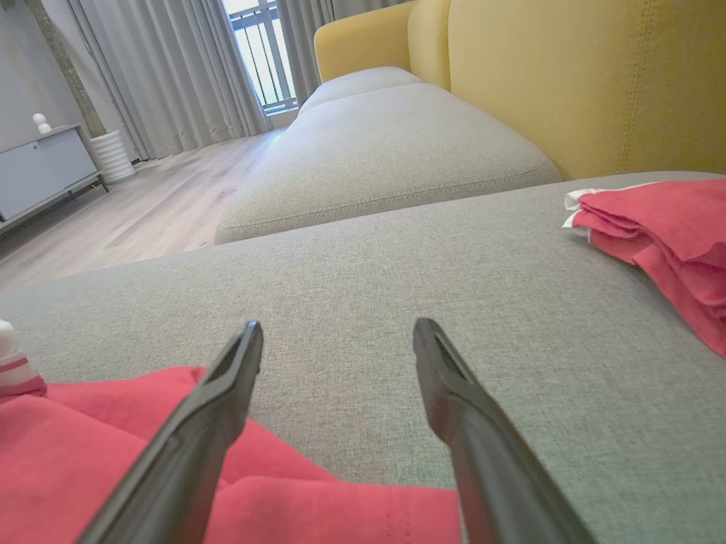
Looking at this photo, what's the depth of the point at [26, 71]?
around 2461 millimetres
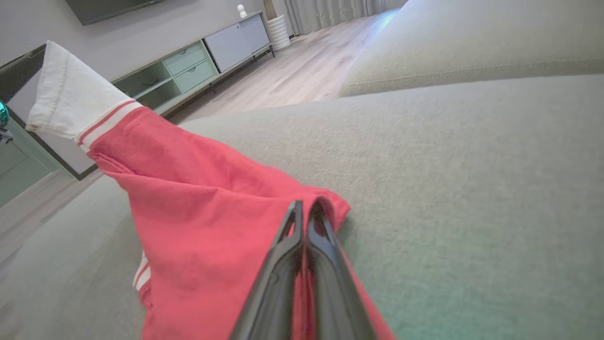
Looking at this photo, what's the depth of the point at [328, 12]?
around 3180 millimetres
